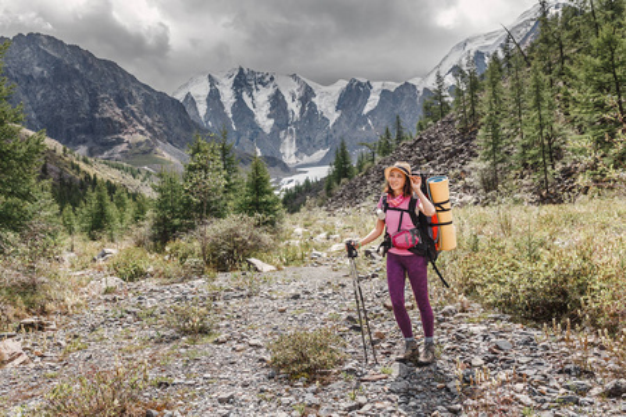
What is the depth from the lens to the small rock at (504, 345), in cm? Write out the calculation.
Opposite edges: (494, 343), (512, 346)
True size across the view ≈ 25.5 cm
Size in the image = √((512 − 494)² + (346 − 343)²) = 18 px
Focal length ≈ 310 px
Depth = focal length × true size ÷ size in the image = 310 × 25.5 ÷ 18 = 439.2 cm
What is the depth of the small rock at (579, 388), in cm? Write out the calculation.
Opposite edges: (563, 385), (591, 388)
True size across the view ≈ 29.2 cm
Size in the image = √((591 − 563)² + (388 − 385)²) = 28 px
Depth = focal length × true size ÷ size in the image = 310 × 29.2 ÷ 28 = 323.3 cm
